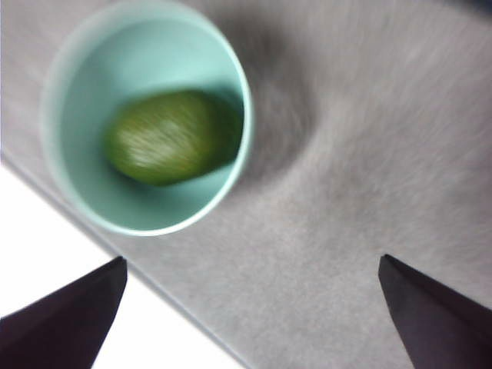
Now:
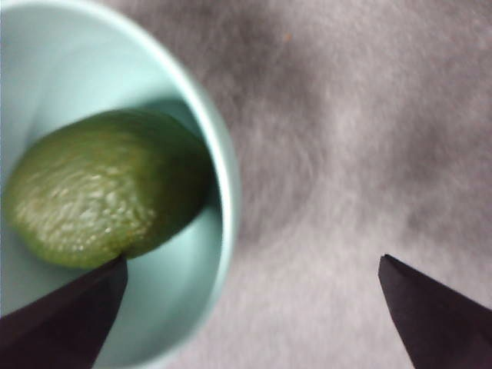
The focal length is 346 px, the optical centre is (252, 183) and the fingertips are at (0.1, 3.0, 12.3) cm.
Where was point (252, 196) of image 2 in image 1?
[260, 146]
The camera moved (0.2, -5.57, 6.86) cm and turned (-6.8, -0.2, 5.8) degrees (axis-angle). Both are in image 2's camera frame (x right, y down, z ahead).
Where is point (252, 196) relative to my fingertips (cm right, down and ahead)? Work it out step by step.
In image 1: (260, 146)
Lens distortion: small
Corrected for the turn = (260, 146) rotated by (6.8, 0.2, -5.8) degrees = (255, 103)
Disparity in y = 103 − 196 = -93 px
Pixels from centre = 103 − 183 = -80 px
Depth = (focal length × move down − pixels from centre × move ahead) / disparity = (346 × (-5.57) − (-80) × 6.86) / (-93) = (-1927.22 − (-548.8)) / (-93) = -1378.42 / (-93) = 14.8 cm
Right of the camera = (x − centre x) × depth / focal length = (252 − 252) × 14.8 / 346 = 0.0 cm
Down from the camera = (y − centre y) × depth / focal length = (196 − 183) × 14.8 / 346 = 0.6 cm
Offset = (right, down, depth) − fingertips = (0.0, 0.6, 14.8) − (0.1, 3.0, 12.3) = (-0.1, -2.4, 2.5) cm
Is that point where the fingertips would close? no
